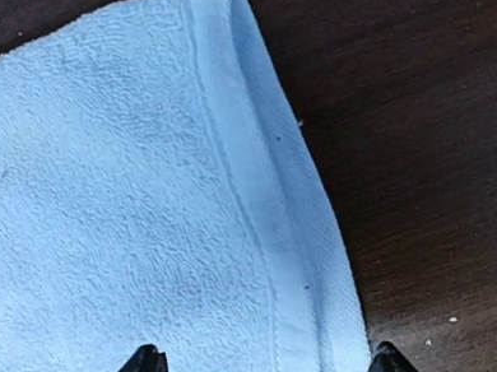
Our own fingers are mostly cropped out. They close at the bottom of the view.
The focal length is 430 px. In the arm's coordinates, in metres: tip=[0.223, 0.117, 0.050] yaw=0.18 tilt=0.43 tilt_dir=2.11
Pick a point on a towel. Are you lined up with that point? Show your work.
Towel: at (106, 194)
Going straight down, the gripper lands at: (284, 306)
Offset right in the image ≈ -0.060 m
Offset up in the image ≈ 0.035 m
Image right, in the arm's axes = (cos(yaw), sin(yaw)) = (cos(0.18), sin(0.18)) = (0.984, 0.179)
Image up, in the arm's axes = (-sin(yaw), cos(yaw)) = (-0.179, 0.984)
Move = offset right × image right + offset up × image up = -0.060 × (0.984, 0.179) + 0.035 × (-0.179, 0.984) = (-0.065, 0.024) m
New position = tip + move = (0.223, 0.117) + (-0.065, 0.024) = (0.158, 0.141) m
Length of the move = √((-0.065)² + 0.024²) = 0.069 m
Lined up (within 0.02 m)? 0.069 ≥ 0.02, so no
